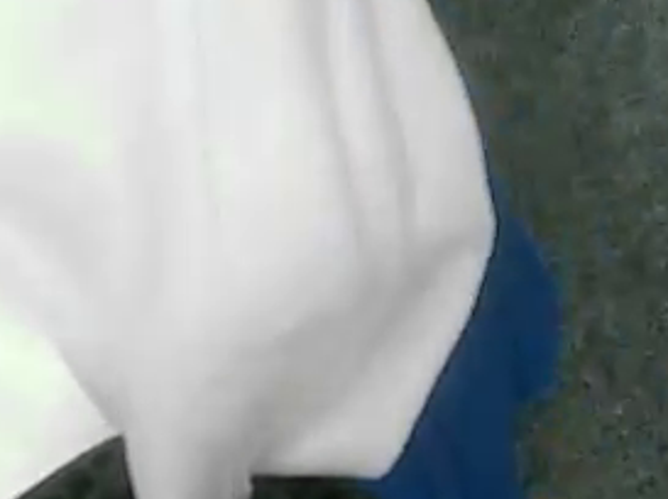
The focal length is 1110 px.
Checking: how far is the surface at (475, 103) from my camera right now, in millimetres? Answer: 219 mm
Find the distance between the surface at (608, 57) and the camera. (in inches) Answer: 8.7 in
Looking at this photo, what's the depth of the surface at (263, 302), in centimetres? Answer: 12.6 cm
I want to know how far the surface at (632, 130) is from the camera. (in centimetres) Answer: 22.2 cm
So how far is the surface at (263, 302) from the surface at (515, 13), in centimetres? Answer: 11.3 cm
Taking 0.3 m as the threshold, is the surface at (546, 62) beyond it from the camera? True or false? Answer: false
